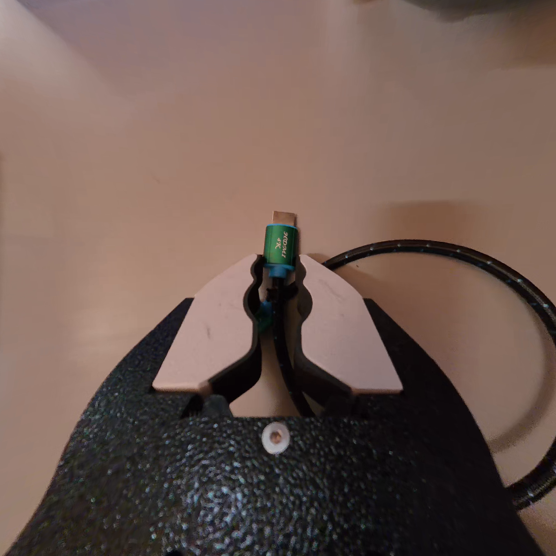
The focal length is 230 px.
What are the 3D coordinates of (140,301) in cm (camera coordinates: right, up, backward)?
(-10.2, -1.7, -17.2)

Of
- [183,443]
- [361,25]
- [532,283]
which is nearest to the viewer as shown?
[183,443]

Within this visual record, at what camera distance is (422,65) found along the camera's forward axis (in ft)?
0.451

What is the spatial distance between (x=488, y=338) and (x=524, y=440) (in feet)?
0.171

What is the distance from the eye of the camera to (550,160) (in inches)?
4.80

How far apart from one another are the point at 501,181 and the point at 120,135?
0.843ft

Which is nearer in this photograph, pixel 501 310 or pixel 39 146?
pixel 501 310

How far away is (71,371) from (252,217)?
0.184 meters

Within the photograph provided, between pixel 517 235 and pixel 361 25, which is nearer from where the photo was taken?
pixel 517 235

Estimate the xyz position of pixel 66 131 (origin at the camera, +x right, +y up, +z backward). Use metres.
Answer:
(-0.175, 0.121, -0.193)

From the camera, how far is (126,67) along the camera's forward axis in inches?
7.21

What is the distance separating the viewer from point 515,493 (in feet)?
0.378

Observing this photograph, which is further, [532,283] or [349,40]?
[349,40]

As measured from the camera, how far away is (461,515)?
3.9 cm

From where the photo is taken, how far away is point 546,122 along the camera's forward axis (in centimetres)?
12.3

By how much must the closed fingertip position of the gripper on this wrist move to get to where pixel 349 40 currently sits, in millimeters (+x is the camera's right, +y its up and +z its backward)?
(46, 139, -4)

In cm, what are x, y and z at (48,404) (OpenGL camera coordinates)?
(-18.2, -10.0, -18.5)

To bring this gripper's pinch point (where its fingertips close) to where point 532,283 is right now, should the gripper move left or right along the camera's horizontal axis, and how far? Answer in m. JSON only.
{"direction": "right", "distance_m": 0.128}

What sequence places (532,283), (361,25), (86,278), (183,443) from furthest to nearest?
(86,278) > (361,25) > (532,283) > (183,443)

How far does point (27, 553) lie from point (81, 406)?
185 millimetres

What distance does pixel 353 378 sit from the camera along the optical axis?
65 millimetres

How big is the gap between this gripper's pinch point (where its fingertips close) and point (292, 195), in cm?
4.5

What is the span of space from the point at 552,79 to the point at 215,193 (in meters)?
0.198

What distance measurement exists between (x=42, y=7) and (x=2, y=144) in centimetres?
12.5

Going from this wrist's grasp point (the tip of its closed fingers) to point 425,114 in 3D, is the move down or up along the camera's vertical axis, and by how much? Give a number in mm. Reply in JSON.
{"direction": "up", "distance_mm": 84}

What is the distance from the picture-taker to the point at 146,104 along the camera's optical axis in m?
0.178

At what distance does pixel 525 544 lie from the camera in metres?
0.040
